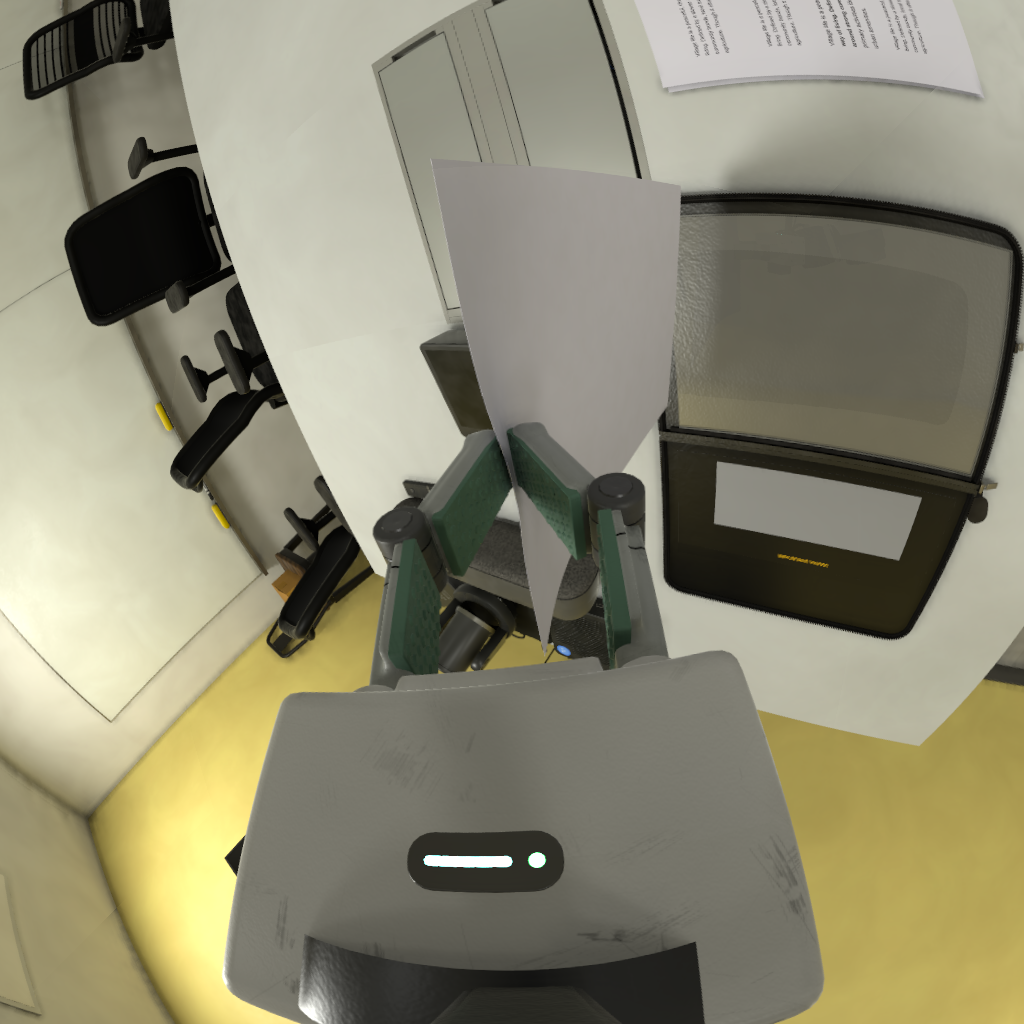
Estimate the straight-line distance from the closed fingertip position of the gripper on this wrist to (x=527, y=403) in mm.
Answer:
32

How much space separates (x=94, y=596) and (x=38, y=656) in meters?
0.44

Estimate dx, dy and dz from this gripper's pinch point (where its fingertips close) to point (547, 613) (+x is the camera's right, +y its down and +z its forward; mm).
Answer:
(19, 68, 63)

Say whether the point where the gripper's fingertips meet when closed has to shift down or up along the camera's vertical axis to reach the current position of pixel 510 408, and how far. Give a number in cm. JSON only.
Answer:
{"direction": "up", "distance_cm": 2.2}

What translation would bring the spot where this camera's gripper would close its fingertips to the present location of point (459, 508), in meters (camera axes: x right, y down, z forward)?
(-0.015, 0.015, -0.028)

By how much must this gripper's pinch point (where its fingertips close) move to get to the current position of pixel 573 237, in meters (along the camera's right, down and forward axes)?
(0.029, -0.110, 0.017)

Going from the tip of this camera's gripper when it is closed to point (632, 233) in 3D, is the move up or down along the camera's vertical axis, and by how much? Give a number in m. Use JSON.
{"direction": "up", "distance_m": 0.157}

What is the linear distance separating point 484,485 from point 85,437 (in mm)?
2073

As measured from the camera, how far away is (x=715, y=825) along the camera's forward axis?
0.04 m

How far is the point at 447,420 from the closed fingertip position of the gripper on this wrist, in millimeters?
560

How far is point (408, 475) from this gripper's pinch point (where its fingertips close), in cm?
73.1

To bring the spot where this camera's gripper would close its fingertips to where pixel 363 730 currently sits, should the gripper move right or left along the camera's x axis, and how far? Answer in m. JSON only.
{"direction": "left", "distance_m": 0.022}

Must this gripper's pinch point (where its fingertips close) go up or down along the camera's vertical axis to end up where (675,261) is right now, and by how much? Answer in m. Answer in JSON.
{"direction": "up", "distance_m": 0.192}

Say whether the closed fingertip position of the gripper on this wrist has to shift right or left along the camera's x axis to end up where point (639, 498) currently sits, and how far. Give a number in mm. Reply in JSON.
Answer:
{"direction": "right", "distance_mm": 33}

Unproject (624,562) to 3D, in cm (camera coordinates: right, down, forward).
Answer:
(2.5, 1.1, 9.5)

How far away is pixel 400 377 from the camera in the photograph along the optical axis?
69.1cm

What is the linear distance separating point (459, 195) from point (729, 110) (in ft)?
1.16

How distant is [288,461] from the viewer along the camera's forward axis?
2.11m

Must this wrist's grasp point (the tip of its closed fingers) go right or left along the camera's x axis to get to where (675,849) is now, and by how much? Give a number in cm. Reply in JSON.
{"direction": "right", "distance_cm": 1.9}

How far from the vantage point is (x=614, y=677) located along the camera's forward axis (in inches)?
2.31
